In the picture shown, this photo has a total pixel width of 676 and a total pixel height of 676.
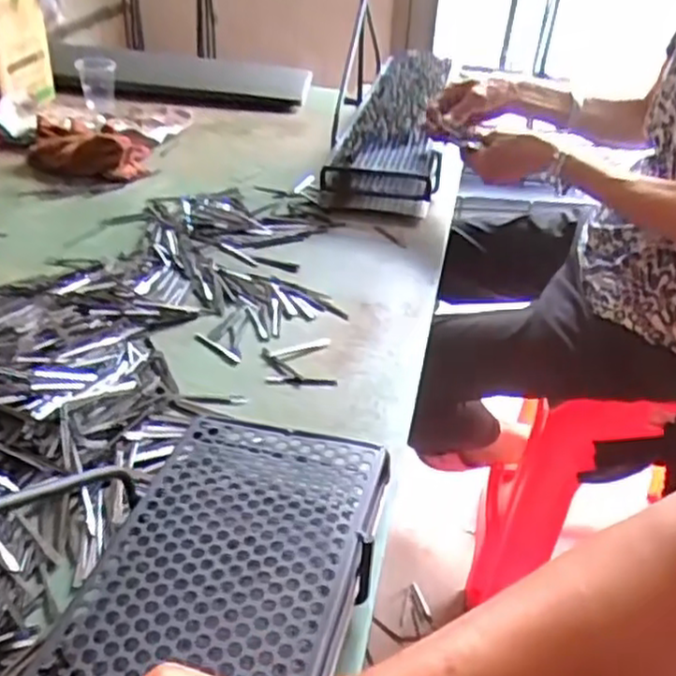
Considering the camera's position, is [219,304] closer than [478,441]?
Yes

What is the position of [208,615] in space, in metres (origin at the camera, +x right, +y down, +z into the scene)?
(-0.071, 0.152, 0.400)

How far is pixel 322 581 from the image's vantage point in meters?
0.42

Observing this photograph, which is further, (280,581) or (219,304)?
(219,304)

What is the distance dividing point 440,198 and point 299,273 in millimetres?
302

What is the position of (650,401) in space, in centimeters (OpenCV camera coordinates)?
(39.7, 8.0, 92.1)

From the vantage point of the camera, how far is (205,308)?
0.81 metres

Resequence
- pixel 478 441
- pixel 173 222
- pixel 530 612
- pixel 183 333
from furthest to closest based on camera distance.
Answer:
pixel 478 441 → pixel 173 222 → pixel 183 333 → pixel 530 612

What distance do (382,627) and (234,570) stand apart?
819 millimetres

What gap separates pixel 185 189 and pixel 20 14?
514mm

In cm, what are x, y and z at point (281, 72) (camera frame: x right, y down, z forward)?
(-11.1, -52.0, 145.2)

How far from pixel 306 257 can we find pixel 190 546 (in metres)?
0.52

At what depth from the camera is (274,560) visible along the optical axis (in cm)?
43.0

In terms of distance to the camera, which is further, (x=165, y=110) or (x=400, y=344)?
(x=165, y=110)

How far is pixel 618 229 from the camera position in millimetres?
926

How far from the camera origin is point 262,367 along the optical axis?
71.8 centimetres

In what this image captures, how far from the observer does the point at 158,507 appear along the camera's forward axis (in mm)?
468

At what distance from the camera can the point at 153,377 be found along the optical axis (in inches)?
27.16

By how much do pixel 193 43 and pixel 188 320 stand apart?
183.2 cm

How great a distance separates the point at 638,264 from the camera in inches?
34.24

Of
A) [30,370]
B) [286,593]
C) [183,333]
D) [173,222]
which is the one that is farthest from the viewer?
[173,222]

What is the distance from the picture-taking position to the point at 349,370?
723mm

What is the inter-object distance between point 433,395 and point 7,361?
1.559ft
